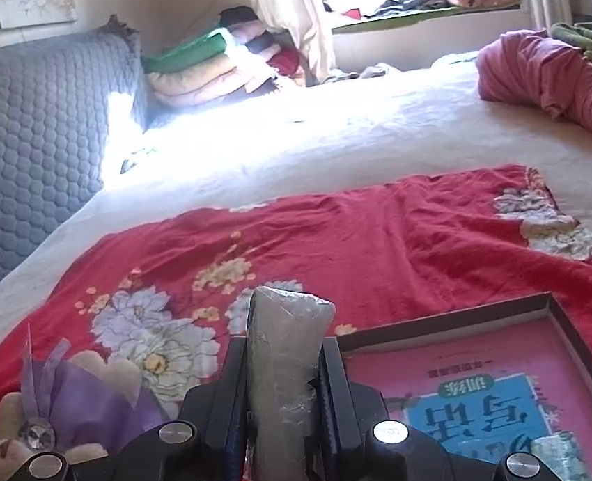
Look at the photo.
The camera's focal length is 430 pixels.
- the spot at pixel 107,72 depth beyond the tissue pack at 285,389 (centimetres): 146
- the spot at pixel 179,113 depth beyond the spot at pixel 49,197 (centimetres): 76
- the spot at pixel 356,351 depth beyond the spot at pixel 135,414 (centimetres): 26
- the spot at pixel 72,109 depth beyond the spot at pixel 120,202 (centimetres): 20
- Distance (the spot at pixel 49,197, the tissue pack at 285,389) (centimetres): 123
